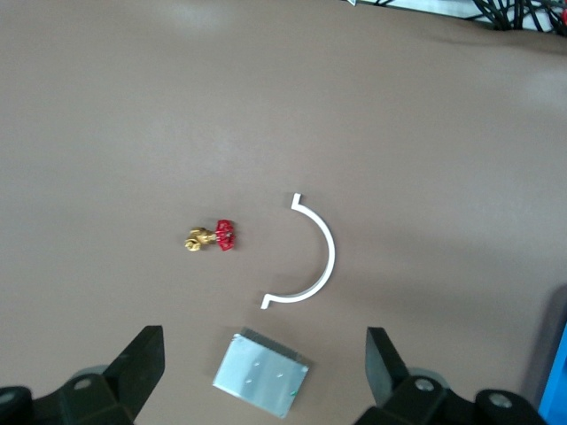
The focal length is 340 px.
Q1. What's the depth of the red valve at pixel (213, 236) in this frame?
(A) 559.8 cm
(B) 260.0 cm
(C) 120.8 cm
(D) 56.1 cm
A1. D

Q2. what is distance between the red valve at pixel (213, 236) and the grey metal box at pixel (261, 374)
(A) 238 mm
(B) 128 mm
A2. A

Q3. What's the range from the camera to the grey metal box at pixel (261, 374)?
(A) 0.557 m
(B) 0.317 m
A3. A

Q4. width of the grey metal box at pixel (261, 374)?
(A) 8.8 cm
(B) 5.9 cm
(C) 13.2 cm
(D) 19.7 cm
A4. C

